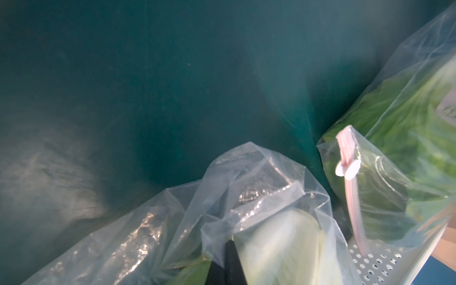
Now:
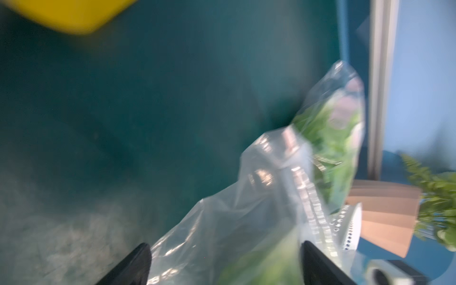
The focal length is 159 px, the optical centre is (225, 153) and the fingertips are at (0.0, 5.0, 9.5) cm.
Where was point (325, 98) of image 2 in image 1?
[438, 57]
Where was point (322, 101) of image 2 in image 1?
[431, 62]
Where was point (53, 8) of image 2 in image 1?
out of view
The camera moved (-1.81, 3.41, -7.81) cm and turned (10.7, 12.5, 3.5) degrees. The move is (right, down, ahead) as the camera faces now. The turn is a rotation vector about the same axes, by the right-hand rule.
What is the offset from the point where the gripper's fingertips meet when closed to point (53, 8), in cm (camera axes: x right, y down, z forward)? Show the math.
Match in image 1: out of view, so can't triangulate
Estimated depth: about 7.7 cm
Right of the camera: about -8.3 cm
Down from the camera: about -6.6 cm
From the fingertips = (right, down, depth) - fingertips = (-8.3, -6.6, 7.7) - (0.0, 5.0, 9.5) = (-8.3, -11.6, -1.8) cm
Would closing now pinch that exact spot? no
